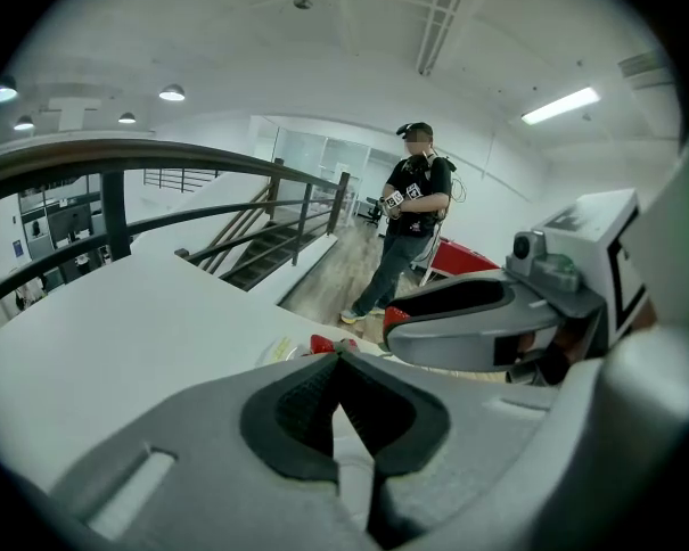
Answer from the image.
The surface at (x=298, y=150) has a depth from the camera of 4.29 meters.
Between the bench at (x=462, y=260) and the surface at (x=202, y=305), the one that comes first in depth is the surface at (x=202, y=305).
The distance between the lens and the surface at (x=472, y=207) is 2.58 meters.
